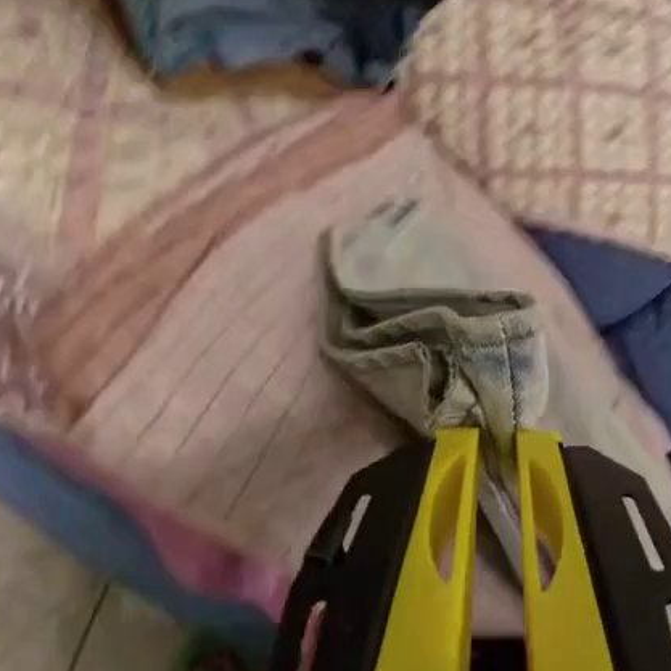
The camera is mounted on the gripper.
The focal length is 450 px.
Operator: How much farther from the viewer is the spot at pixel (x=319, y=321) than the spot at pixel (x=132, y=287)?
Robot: 93 millimeters
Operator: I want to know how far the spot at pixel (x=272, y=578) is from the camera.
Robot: 322 millimeters
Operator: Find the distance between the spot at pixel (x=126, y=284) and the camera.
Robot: 314 millimeters
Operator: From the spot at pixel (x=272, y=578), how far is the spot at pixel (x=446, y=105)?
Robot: 942 millimeters
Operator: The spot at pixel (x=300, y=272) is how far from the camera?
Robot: 428 millimeters
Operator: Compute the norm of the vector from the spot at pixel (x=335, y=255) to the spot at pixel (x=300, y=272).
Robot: 54 millimeters
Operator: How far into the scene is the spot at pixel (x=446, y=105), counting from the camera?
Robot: 920 millimeters
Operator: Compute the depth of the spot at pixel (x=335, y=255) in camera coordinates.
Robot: 465 millimeters
